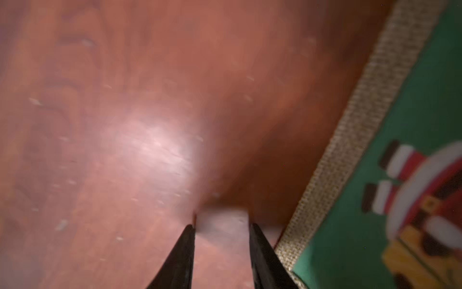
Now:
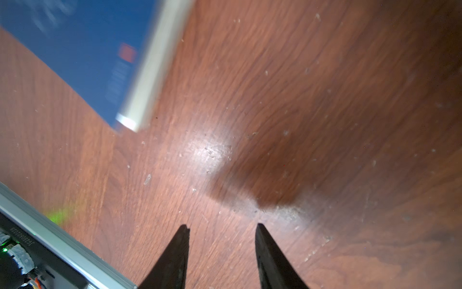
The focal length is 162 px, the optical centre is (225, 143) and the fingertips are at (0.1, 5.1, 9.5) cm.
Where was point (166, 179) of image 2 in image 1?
[87, 226]
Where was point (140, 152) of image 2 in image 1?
[52, 196]
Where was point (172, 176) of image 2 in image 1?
[95, 224]
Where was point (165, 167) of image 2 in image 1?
[86, 214]
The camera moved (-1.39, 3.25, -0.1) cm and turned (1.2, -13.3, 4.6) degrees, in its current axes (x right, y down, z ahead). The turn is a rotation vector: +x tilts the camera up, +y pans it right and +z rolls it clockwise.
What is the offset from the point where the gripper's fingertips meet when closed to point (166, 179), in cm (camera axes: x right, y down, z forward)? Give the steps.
In image 1: (87, 226)
Lens distortion: small
Without the rotation = (87, 226) rotated by (-1.2, 13.3, -4.6) degrees = (147, 226)
Disparity in y = 226 − 179 = 47 px
Pixels from centre = 226 − 143 = 83 px
Depth = (focal length × move down − pixels from centre × move ahead) ÷ disparity = (162 × 3.25 − 83 × (-0.1)) ÷ 47 = (526.5 − (-8.3)) ÷ 47 = 534.8 ÷ 47 = 11.4 cm
Right of the camera = (x − centre x) × depth ÷ focal length = (166 − 225) × 11.4 ÷ 162 = -4.2 cm
Down from the camera = (y − centre y) × depth ÷ focal length = (179 − 143) × 11.4 ÷ 162 = 2.5 cm
Offset = (right, down, depth) − fingertips = (-4.2, 2.5, 11.4) − (0.1, 5.1, 9.5) = (-4.3, -2.6, 1.9) cm
Would the fingertips close on that exact spot? no
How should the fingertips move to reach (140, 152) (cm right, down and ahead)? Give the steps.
In image 1: (52, 196)
Lens distortion: small
Without the rotation = (52, 196) rotated by (-1.2, 13.3, -4.6) degrees = (120, 200)
Disparity in y = 200 − 152 = 48 px
Pixels from centre = 200 − 143 = 57 px
Depth = (focal length × move down − pixels from centre × move ahead) ÷ disparity = (162 × 3.25 − 57 × (-0.1)) ÷ 48 = (526.5 − (-5.7)) ÷ 48 = 532.2 ÷ 48 = 11.1 cm
Right of the camera = (x − centre x) × depth ÷ focal length = (140 − 225) × 11.1 ÷ 162 = -5.8 cm
Down from the camera = (y − centre y) × depth ÷ focal length = (152 − 143) × 11.1 ÷ 162 = 0.6 cm
Offset = (right, down, depth) − fingertips = (-5.8, 0.6, 11.1) − (0.1, 5.1, 9.5) = (-5.9, -4.5, 1.6) cm
Would the fingertips close on that exact spot? no
